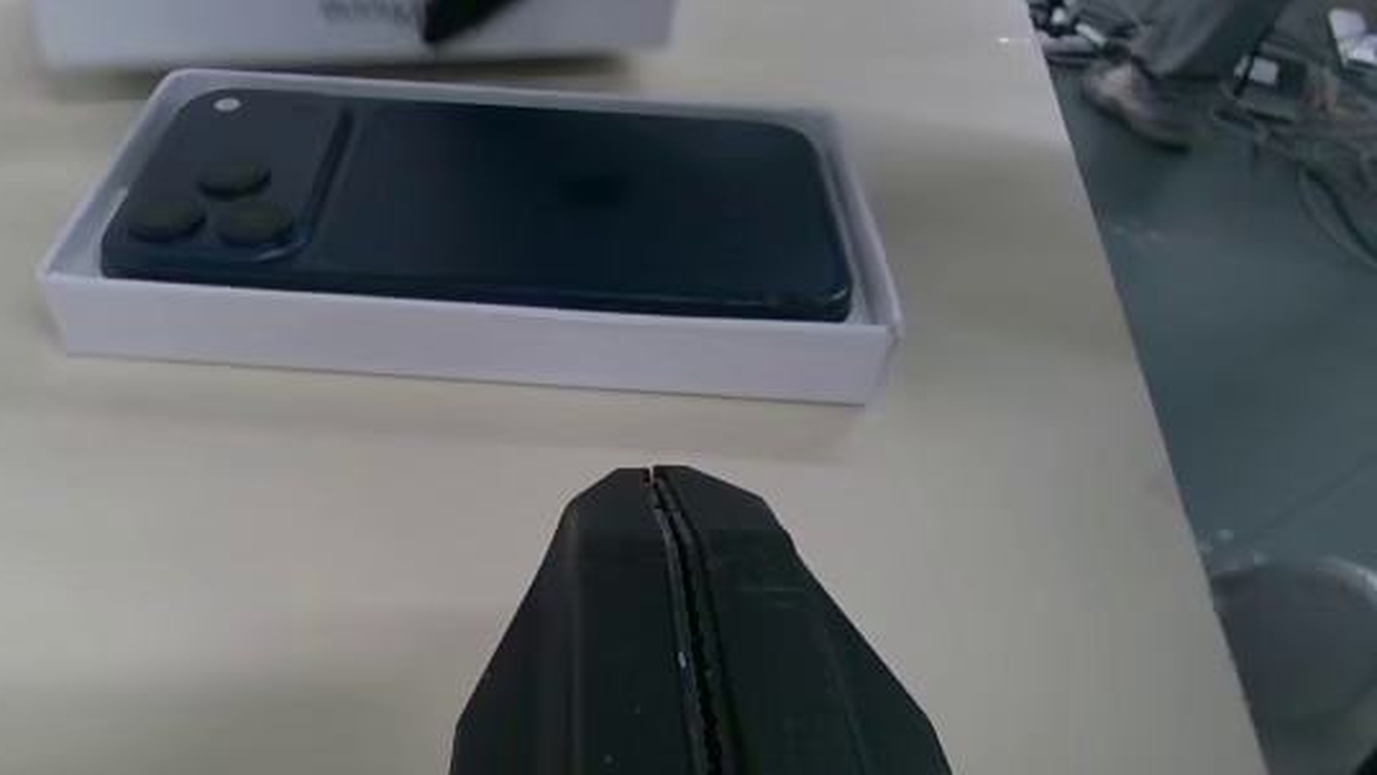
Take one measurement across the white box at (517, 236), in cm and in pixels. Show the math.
Actual size ~ 15.4 cm
Edges: (82, 208), (883, 261)
Size in the image = sqrt((883 - 82)**2 + (261 - 208)**2) = 803 px
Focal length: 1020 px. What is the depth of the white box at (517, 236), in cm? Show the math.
Distance from the camera = focal length * actual size / size in the image = 1020 * 15.4 / 803 = 19.6 cm
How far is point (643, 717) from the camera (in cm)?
6.1
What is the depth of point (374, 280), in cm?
18.1
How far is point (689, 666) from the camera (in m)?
0.065
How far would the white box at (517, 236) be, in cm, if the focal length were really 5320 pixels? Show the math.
Distance from the camera = focal length * actual size / size in the image = 5320 * 15.4 / 803 = 102.0 cm
